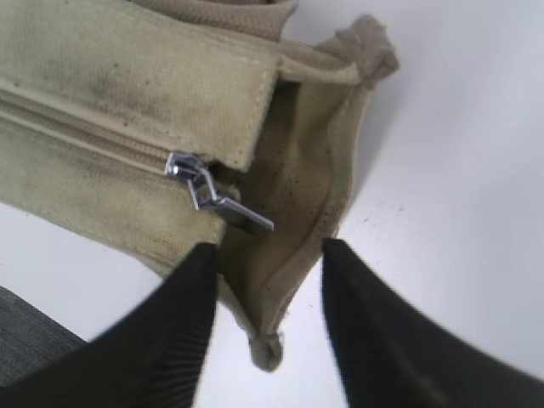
the point at (107, 225) depth (from camera)	16.1 cm
the point at (154, 384)–the point at (16, 242) distance	41.1 cm
the point at (154, 384) depth	6.3 cm
farther item, the point at (529, 319) vs the point at (416, 343)	The point at (529, 319)
depth at the point at (6, 213)	40.2 cm
the point at (16, 242) distance to camera	40.3 cm
range the point at (52, 186) to the point at (107, 225)	2.7 cm
